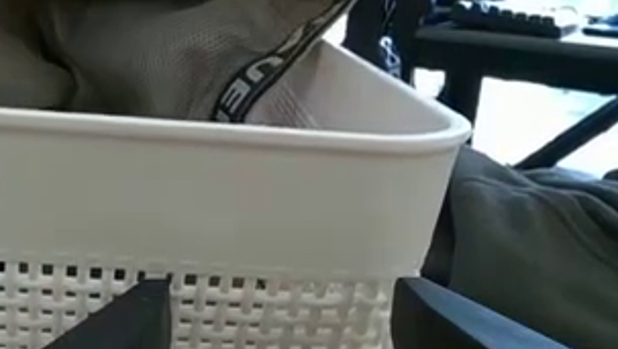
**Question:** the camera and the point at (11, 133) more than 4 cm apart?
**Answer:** Yep.

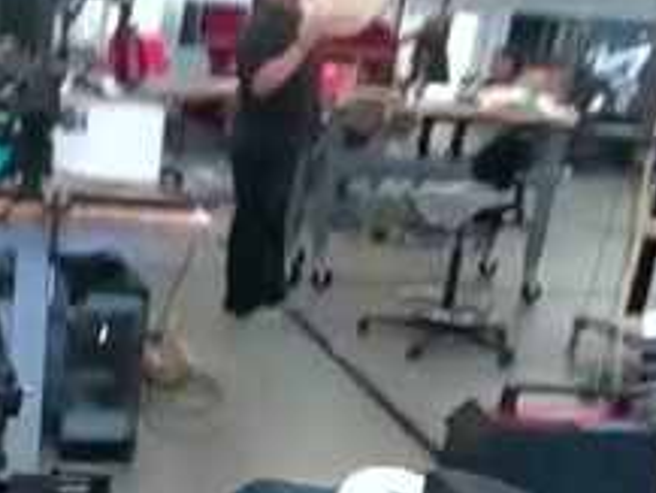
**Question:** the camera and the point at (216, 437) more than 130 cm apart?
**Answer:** Yep.

